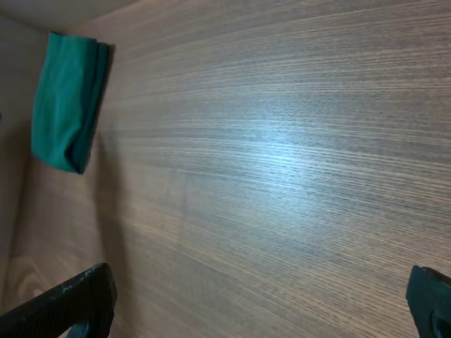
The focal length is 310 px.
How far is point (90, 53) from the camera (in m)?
0.556
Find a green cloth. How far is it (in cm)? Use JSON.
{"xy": [76, 62], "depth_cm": 55.3}
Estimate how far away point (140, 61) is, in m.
0.504
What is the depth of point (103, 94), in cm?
57.0
